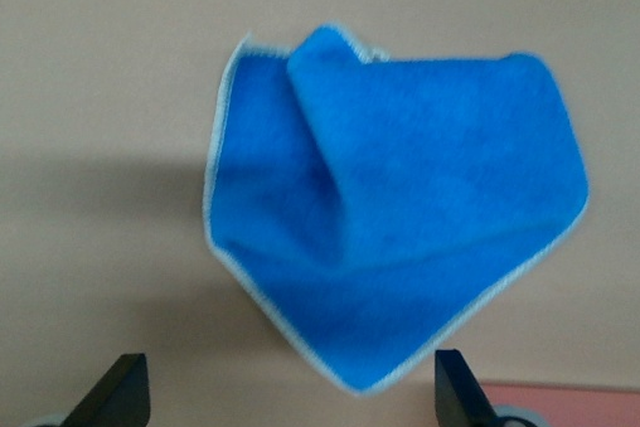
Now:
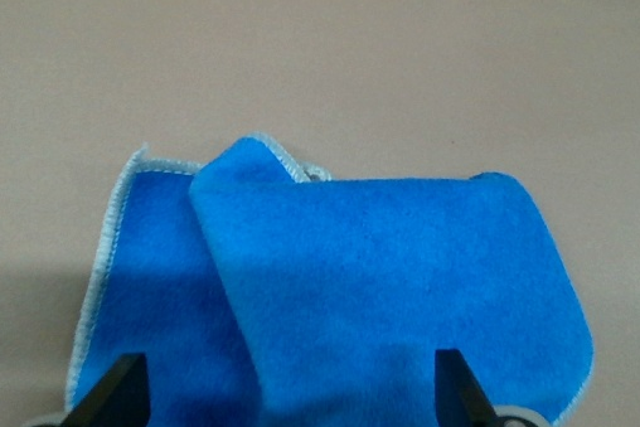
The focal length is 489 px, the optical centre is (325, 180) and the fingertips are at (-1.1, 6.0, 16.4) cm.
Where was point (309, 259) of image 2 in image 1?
[376, 119]
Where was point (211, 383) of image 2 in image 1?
[302, 208]
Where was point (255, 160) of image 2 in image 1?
[331, 45]
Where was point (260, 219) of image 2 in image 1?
[340, 91]
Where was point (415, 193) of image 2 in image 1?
[455, 71]
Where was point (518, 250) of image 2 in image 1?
[534, 115]
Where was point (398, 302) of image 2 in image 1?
[439, 152]
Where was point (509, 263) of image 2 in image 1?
[526, 125]
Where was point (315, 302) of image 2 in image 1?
[380, 149]
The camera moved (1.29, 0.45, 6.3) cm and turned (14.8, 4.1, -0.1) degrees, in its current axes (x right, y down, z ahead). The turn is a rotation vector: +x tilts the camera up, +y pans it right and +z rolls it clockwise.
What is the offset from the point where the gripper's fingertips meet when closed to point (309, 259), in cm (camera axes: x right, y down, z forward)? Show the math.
In image 1: (376, 119)
Lens distortion: small
With the camera's turn undone = (376, 119) rotated by (-14.8, -4.1, 0.1) degrees = (341, 246)
Disparity in x = 341 − 309 = 32 px
Pixels from centre = 341 − 325 = 16 px
Depth = (focal length × move right − pixels from centre × move ahead) ÷ disparity = (489 × 1.29 − 16 × 6.3) ÷ 32 = (630.81 − 100.8) ÷ 32 = 530.01 ÷ 32 = 16.6 cm
Right of the camera = (x − centre x) × depth ÷ focal length = (309 − 325) × 16.6 ÷ 489 = -0.5 cm
Down from the camera = (y − centre y) × depth ÷ focal length = (259 − 180) × 16.6 ÷ 489 = 2.7 cm
Offset = (right, down, depth) − fingertips = (-0.5, 2.7, 16.6) − (-1.1, 6.0, 16.4) = (0.6, -3.3, 0.2) cm
Between the fingers? no
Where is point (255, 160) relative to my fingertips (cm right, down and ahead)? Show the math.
In image 1: (331, 45)
Lens distortion: small
With the camera's turn undone = (331, 45) rotated by (-14.8, -4.1, 0.1) degrees = (296, 175)
Disparity in x = 296 − 255 = 41 px
Pixels from centre = 296 − 325 = -29 px
Depth = (focal length × move right − pixels from centre × move ahead) ÷ disparity = (489 × 1.29 − (-29) × 6.3) ÷ 41 = (630.81 − (-182.7)) ÷ 41 = 813.51 ÷ 41 = 19.8 cm
Right of the camera = (x − centre x) × depth ÷ focal length = (255 − 325) × 19.8 ÷ 489 = -2.8 cm
Down from the camera = (y − centre y) × depth ÷ focal length = (160 − 180) × 19.8 ÷ 489 = -0.8 cm
Offset = (right, down, depth) − fingertips = (-2.8, -0.8, 19.8) − (-1.1, 6.0, 16.4) = (-1.7, -6.8, 3.4) cm
Between the fingers? no
